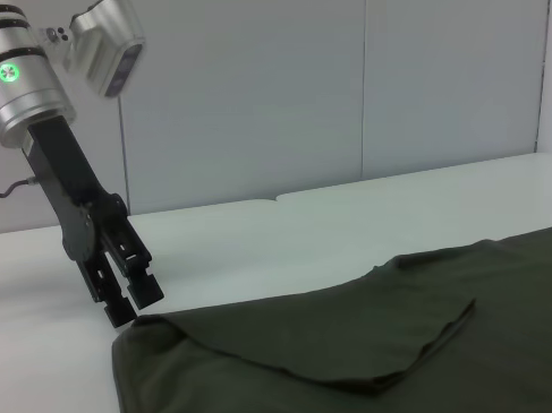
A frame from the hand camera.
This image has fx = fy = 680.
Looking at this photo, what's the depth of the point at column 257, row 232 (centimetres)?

approximately 80.9 centimetres

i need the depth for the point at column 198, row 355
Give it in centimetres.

approximately 46.3 centimetres

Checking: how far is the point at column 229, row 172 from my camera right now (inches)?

approximately 38.3 inches

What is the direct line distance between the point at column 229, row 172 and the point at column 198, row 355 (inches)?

approximately 20.9 inches

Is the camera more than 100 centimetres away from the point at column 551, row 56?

yes

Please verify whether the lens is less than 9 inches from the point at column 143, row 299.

no

